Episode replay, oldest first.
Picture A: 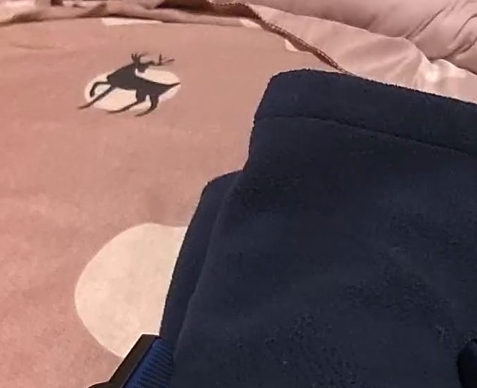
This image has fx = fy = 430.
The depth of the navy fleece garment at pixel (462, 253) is 11.6 centimeters.
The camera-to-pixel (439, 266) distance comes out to 11.3 centimeters.
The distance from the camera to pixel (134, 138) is 23.7 centimeters.
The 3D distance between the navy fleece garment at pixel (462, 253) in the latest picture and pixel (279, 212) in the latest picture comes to 5.6 centimeters.
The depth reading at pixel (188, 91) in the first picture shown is 28.9 centimeters.
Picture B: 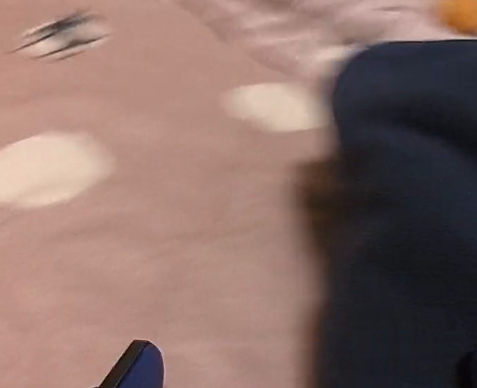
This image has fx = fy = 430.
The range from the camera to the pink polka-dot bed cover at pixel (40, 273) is 15.4 centimeters.
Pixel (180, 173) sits 22.2 centimeters from the camera.
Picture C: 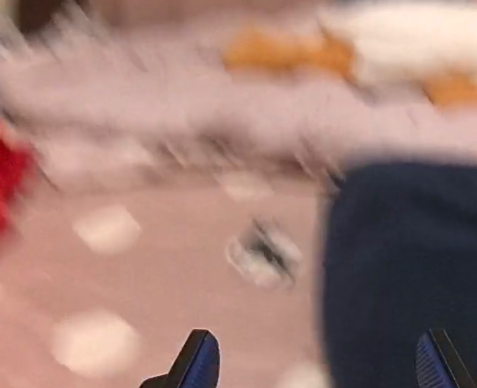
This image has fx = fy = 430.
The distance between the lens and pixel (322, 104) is 55.4 centimeters.
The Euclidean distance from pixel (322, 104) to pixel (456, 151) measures 18.3 centimeters.
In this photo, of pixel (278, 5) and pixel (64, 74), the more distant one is pixel (278, 5).
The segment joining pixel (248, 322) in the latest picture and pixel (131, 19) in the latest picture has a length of 146.0 centimeters.
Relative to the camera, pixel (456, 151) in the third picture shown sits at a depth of 47.9 centimeters.
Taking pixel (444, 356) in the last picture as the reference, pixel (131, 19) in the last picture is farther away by 140.3 centimeters.
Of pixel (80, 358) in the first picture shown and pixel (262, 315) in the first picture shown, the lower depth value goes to pixel (262, 315) in the first picture shown.
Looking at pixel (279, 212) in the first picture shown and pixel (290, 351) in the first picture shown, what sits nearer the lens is pixel (290, 351) in the first picture shown.
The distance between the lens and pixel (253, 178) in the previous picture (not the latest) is 23.3 centimeters.
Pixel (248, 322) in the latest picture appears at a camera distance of 29.2 centimeters.
